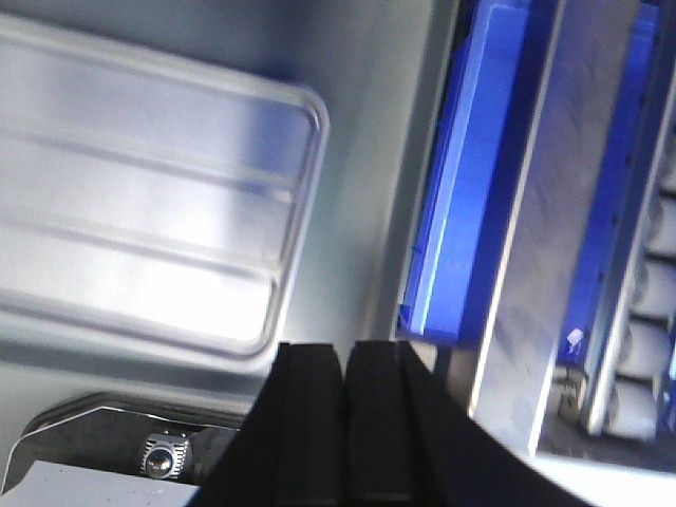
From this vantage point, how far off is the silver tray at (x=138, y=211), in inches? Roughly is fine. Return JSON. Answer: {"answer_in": 9}
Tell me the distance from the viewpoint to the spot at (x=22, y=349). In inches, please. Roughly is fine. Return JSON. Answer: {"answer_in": 10}
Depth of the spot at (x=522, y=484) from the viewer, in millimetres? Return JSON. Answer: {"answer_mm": 64}
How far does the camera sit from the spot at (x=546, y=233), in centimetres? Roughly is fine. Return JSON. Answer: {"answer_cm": 24}
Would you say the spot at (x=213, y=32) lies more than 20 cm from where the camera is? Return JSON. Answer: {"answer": true}
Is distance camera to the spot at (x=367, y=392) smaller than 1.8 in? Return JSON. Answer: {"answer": false}
